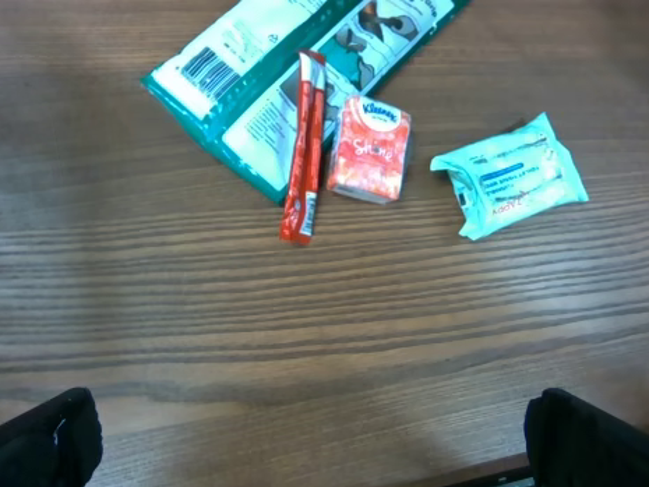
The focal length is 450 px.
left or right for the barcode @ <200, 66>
Left.

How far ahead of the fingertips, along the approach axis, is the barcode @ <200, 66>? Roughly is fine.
30 cm.

